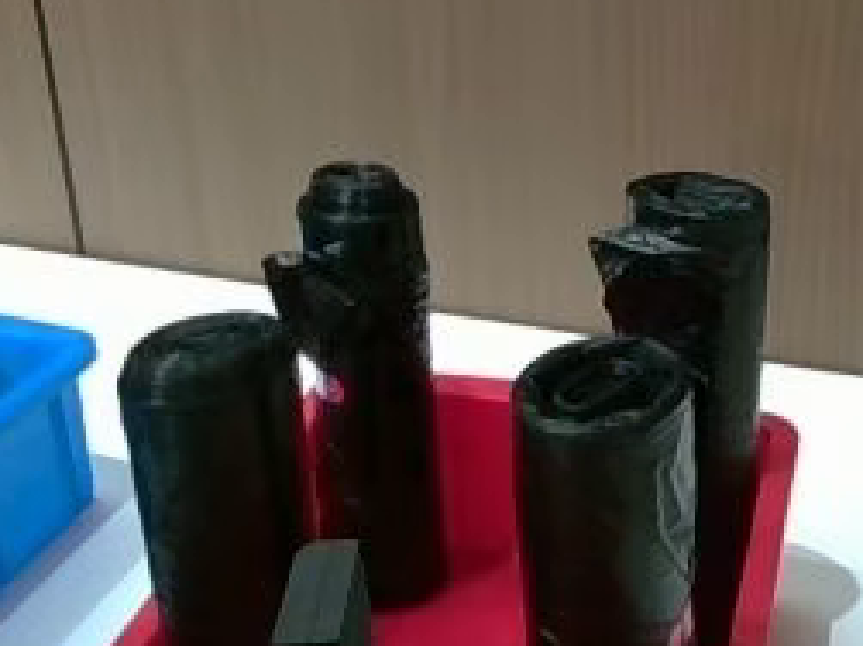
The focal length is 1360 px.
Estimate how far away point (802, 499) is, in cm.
55.4
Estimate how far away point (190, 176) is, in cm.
72.2
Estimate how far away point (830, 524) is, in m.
0.54
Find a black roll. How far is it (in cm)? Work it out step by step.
Position in the image: (599, 407)
Edges: (523, 591), (688, 589)
Apparent span = sqrt((688 - 523)**2 + (591 - 589)**2) = 165 px
Real span ~ 4.1 cm
Depth = focal length * real span / apparent span = 1360 * 4.1 / 165 = 33.8 cm
